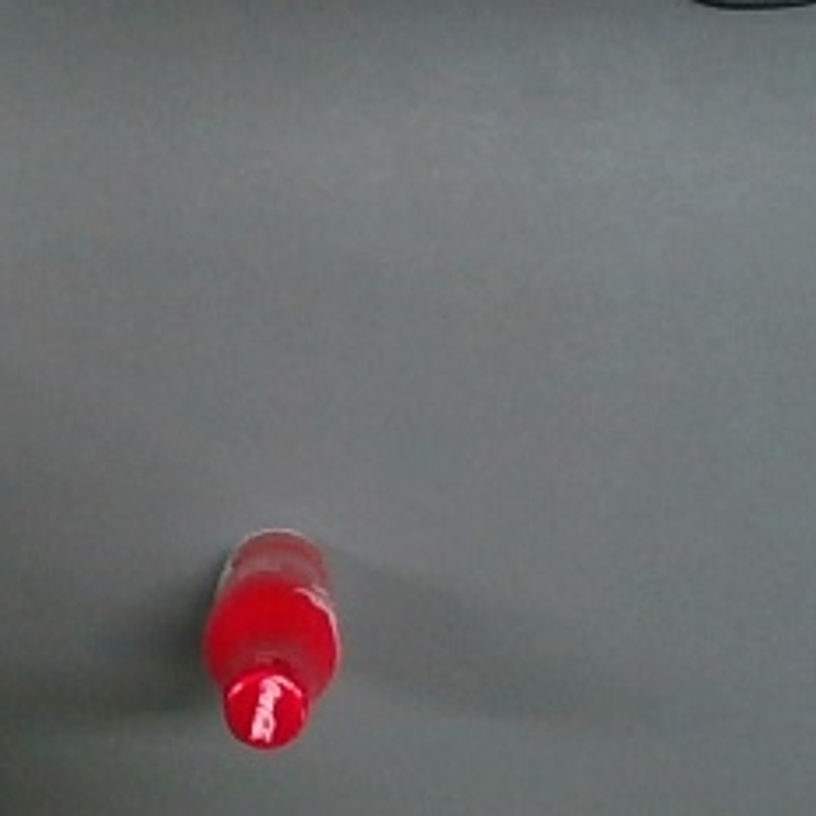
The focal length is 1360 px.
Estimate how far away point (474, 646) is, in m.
0.624
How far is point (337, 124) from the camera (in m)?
0.604
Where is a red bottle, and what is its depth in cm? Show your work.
Location: (271, 639)
Edge pixels: (201, 639), (341, 639)
Size in pixels = 341 - 201 = 140 px
Physical size ≈ 5.2 cm
Depth = focal length × physical size / size in pixels = 1360 × 5.2 / 140 = 50.5 cm
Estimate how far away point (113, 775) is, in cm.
63.3
